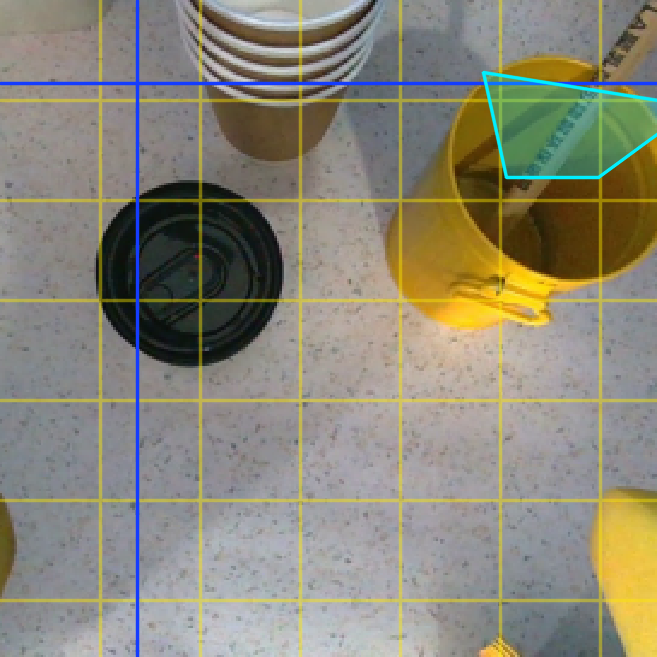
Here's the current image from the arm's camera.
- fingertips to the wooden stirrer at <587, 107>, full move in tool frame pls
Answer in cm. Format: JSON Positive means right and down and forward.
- {"right_cm": 11.9, "down_cm": -3.8, "forward_cm": 18.3}
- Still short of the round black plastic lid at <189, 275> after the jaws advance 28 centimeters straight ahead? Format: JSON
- {"answer": false}
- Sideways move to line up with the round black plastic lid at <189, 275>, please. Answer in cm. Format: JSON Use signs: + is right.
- {"right_cm": -5.4}
